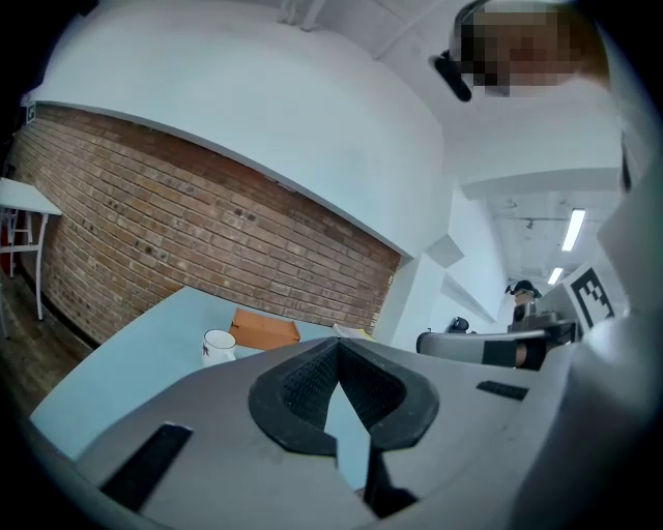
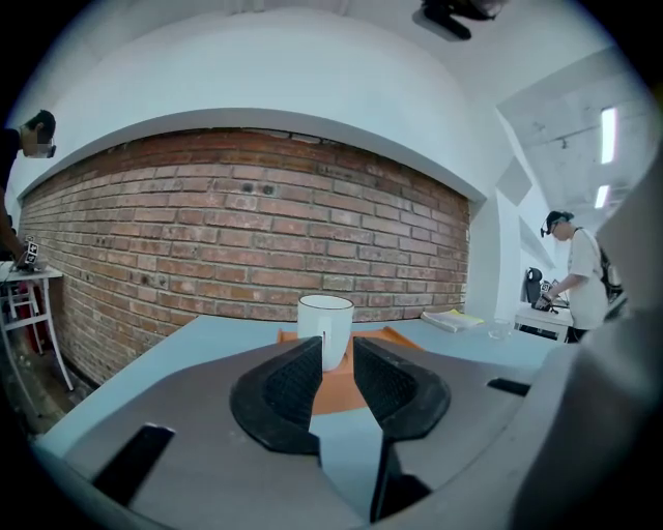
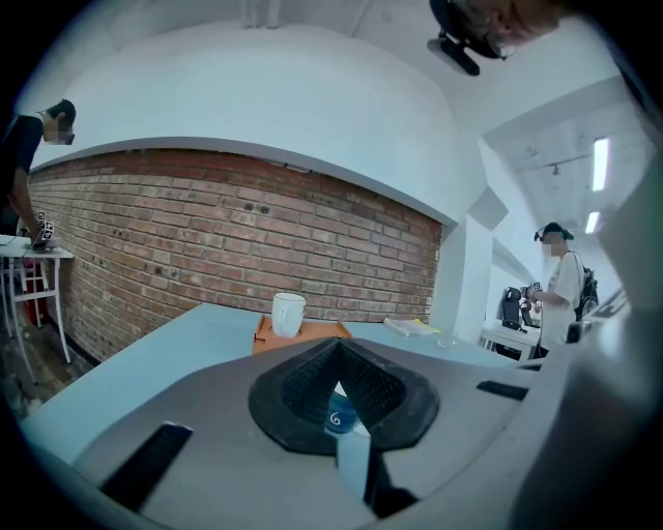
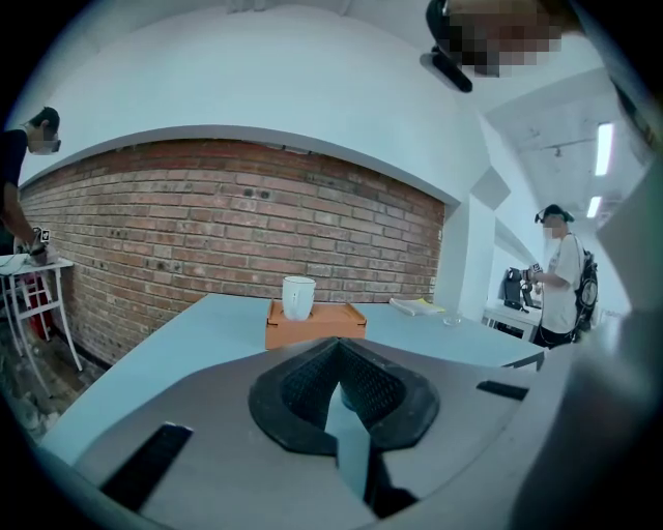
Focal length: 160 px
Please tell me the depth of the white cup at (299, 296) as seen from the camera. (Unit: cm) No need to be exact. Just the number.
32
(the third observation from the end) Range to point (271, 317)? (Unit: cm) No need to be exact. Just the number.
48
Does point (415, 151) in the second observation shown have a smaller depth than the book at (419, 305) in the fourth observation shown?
yep
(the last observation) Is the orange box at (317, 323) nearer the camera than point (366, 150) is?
yep
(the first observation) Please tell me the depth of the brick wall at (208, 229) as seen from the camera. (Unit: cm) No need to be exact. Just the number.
63
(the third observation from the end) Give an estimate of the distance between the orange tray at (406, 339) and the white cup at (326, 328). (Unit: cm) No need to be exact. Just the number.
19
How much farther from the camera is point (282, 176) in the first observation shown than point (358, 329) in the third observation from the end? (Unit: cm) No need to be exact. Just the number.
16
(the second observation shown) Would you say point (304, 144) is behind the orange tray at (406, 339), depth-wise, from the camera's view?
yep
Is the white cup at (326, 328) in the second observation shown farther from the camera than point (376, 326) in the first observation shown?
nope
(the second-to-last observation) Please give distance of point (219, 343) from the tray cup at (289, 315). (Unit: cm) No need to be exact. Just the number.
22
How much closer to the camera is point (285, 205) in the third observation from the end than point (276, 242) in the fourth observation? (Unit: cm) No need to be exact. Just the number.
14
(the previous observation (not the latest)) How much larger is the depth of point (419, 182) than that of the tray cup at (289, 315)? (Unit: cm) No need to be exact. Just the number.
37
